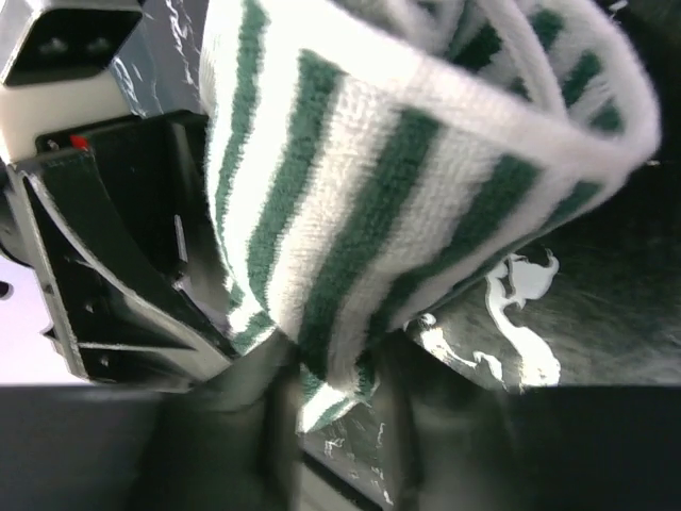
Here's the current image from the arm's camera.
[request] From where the camera is, is the spot at pixel (535, 355) the more distant one compared to the cloth @ (362, 213)? (Y/N)
[reply] Y.
[request] What's the camera's distance to the spot at pixel (397, 182) (inches)? No need to be exact.
[reply] 3
[request] Can you tell if the spot at pixel (335, 380) is more than 6.9 in away from the camera? (Y/N)
[reply] N.
[request] What depth does the camera see the spot at pixel (334, 435) at (inches)? No need to be exact.
[reply] 12
[request] How much distance lies between the spot at pixel (148, 454) and the cloth @ (362, 213), point to point (inches)? No need to be exact.
[reply] 2
[request] Depth reading at the spot at pixel (557, 249) (inches)? No need to be exact.
[reply] 5
